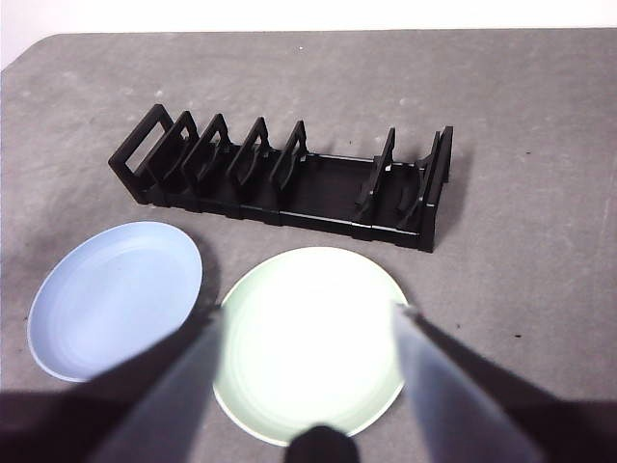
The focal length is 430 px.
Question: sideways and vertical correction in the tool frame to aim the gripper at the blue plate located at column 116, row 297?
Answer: 23.1 cm to the left and 18.4 cm down

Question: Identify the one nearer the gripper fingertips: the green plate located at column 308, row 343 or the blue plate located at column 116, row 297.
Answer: The green plate

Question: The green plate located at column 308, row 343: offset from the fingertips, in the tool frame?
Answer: 0.7 cm to the left, 19.0 cm down and 24.7 cm forward

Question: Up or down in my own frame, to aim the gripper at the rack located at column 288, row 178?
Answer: Down

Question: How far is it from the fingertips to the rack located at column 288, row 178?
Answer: 42.1 cm

